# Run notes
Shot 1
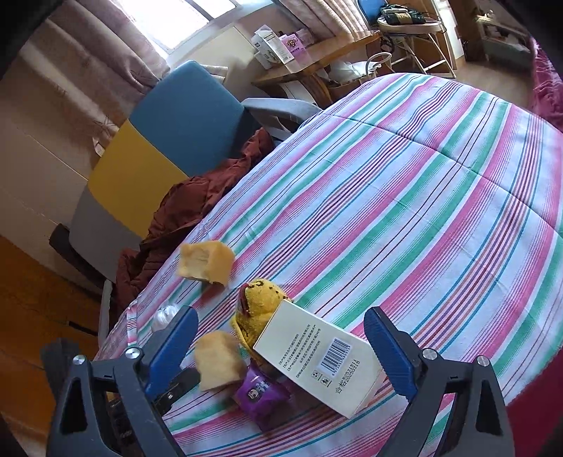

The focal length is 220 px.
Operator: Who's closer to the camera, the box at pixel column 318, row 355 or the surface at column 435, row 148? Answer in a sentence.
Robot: The box at pixel column 318, row 355 is nearer.
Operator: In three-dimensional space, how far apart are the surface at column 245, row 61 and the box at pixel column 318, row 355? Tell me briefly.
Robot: Best guess: 132.2 cm.
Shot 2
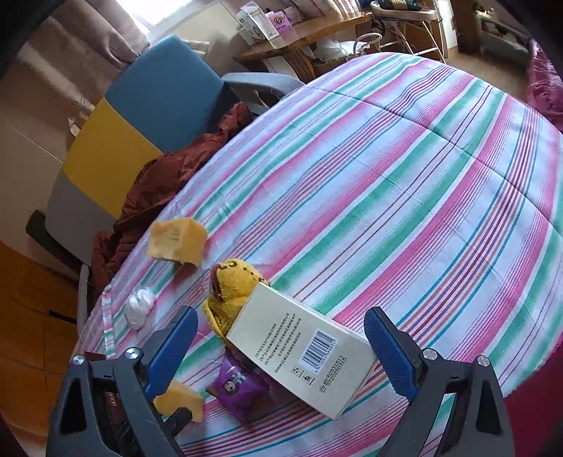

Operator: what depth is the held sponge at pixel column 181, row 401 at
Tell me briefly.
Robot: 16.2 cm from the camera.
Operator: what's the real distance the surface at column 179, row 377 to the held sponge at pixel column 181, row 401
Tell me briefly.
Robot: Roughly 5.9 cm in a straight line.
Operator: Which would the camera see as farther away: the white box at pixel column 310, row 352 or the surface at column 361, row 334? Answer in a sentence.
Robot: The surface at column 361, row 334 is further away.
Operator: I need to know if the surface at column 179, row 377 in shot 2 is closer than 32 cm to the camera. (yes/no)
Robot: Yes
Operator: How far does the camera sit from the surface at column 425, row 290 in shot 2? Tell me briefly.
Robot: Estimated at 13.8 cm.
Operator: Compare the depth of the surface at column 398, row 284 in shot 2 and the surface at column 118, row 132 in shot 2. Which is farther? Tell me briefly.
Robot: The surface at column 118, row 132 in shot 2.
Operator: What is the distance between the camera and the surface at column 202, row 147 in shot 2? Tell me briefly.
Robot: Estimated at 44.5 cm.
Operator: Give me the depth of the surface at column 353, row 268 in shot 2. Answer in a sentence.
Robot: The depth is 17.5 cm.
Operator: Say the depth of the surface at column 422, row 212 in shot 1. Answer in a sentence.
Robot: I'd estimate 18.4 cm.
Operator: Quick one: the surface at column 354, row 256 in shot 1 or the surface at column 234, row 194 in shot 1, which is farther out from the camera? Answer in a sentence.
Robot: The surface at column 234, row 194 in shot 1 is the more distant one.
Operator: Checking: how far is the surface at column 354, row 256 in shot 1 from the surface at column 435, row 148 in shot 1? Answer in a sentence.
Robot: My estimate is 18.1 cm.
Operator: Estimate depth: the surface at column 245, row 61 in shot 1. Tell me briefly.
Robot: Approximately 85.3 cm.
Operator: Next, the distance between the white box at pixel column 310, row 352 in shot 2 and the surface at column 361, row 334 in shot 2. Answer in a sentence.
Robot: My estimate is 5.8 cm.
